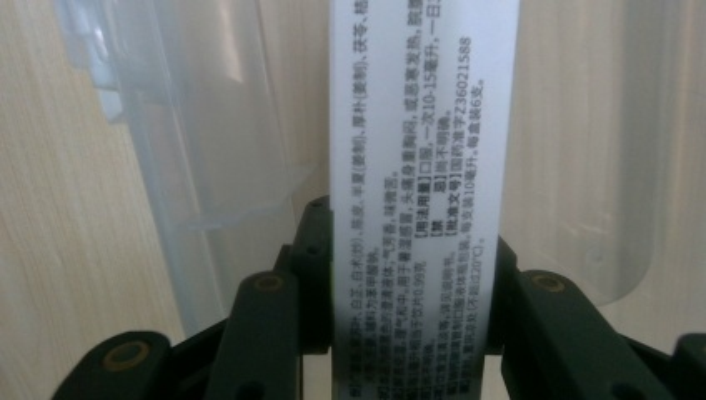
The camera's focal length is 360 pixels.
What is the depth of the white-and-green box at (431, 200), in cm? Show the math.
Real size ≈ 3.1 cm
Endpoints: (330, 200), (500, 200)
Size in the image = 500 - 330 = 170 px
Distance from the camera = focal length · real size / size in the image = 360 · 3.1 / 170 = 6.6 cm
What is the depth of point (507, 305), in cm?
7.6
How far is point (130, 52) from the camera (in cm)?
16.4
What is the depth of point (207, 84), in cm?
16.7
